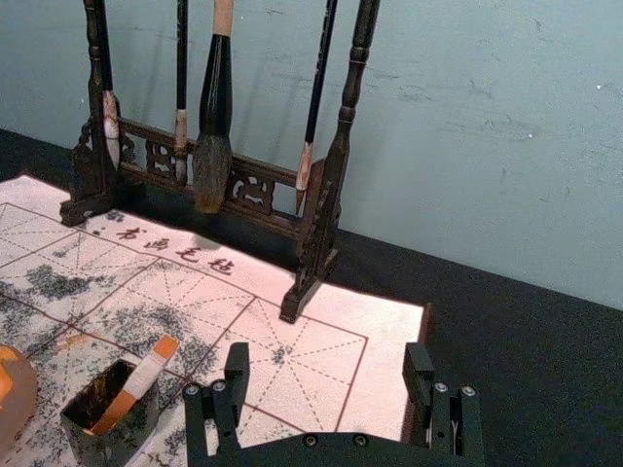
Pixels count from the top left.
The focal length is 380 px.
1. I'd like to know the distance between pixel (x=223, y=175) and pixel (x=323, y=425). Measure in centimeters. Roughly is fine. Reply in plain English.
About 20 centimetres apart.
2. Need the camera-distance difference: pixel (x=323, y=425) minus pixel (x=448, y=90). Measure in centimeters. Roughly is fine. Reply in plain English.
Looks like -13 centimetres.
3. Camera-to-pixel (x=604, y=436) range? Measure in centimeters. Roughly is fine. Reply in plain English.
Approximately 26 centimetres.
